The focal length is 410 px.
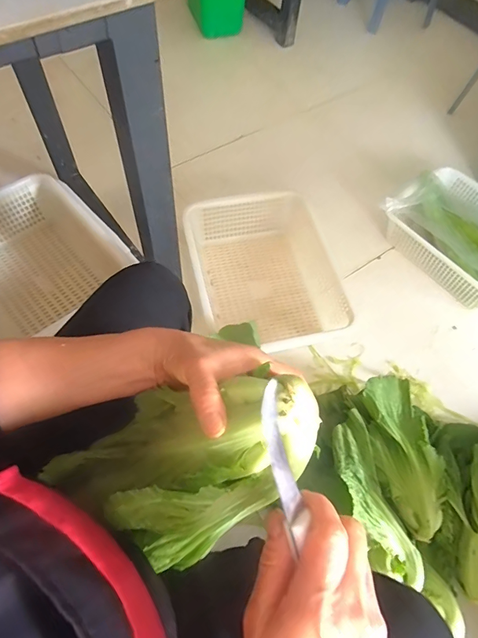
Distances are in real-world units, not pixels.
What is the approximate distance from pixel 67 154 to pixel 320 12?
134.3 centimetres

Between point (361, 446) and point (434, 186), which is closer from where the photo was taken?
point (361, 446)

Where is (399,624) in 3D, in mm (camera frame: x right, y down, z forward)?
(146, 279, 373)

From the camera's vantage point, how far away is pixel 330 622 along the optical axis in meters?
0.211

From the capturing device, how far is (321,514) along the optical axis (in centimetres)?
24.5

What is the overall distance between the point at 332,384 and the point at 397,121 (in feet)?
3.362

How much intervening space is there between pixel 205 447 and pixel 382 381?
0.646 meters

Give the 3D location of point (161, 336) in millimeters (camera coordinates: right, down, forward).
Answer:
(-68, 16, 359)

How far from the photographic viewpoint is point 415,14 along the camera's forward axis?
5.706ft

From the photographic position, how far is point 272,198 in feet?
3.494

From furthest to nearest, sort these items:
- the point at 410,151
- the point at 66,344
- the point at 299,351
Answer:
the point at 410,151
the point at 299,351
the point at 66,344

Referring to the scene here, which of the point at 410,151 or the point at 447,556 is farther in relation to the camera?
the point at 410,151

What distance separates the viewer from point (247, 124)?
4.372 ft

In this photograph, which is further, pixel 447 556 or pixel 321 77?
pixel 321 77

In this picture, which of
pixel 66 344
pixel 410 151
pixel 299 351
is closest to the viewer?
pixel 66 344

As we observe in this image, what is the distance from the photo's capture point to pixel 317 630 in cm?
20.7

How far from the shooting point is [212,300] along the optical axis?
102.1 centimetres

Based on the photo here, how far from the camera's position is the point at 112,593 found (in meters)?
0.253

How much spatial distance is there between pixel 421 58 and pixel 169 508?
6.249 feet

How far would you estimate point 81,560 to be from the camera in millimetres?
255

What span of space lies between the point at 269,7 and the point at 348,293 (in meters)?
1.201

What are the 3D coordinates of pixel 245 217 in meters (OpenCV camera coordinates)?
(0.018, -0.268, 1.080)

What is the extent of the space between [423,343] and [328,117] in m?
0.856
